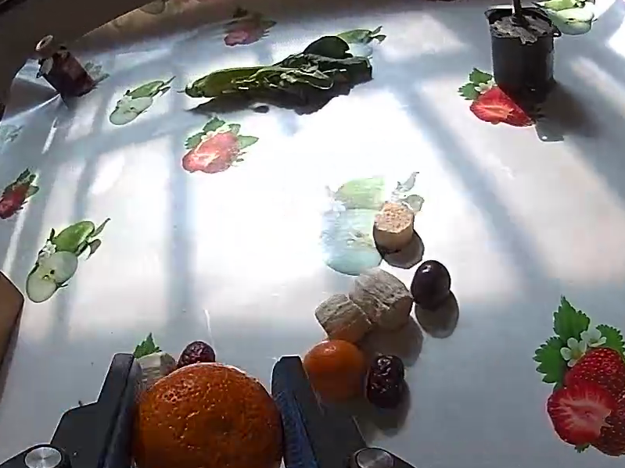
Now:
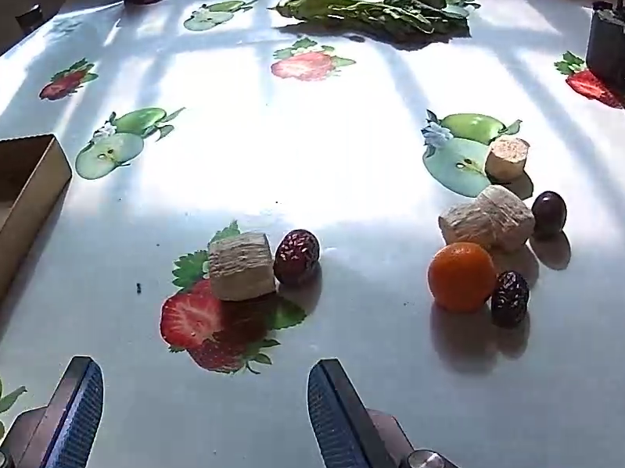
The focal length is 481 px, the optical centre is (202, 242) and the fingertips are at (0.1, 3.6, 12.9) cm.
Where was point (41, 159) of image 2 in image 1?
out of view
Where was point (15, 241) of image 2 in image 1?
out of view
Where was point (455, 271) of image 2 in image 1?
[321, 370]
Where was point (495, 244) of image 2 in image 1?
[370, 330]
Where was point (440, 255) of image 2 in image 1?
[308, 355]
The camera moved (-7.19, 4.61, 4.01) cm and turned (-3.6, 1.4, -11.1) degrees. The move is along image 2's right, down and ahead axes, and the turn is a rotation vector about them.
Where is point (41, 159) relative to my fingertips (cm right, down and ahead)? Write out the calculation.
Same point in image 1: out of view, so can't triangulate
Estimated depth ≈ 32.1 cm
Right of the camera ≈ -11.3 cm
Down from the camera ≈ -5.8 cm
Offset = (right, down, depth) - fingertips = (-11.3, -5.8, 32.1) - (0.1, 3.6, 12.9) = (-11.4, -9.4, 19.2) cm
Between the fingers? no
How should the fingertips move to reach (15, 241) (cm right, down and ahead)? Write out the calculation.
Same point in image 1: out of view, so can't triangulate
Estimated depth ≈ 29.8 cm
Right of the camera ≈ -12.2 cm
Down from the camera ≈ -0.1 cm
Offset = (right, down, depth) - fingertips = (-12.2, -0.1, 29.8) - (0.1, 3.6, 12.9) = (-12.3, -3.7, 16.9) cm
Between the fingers? no
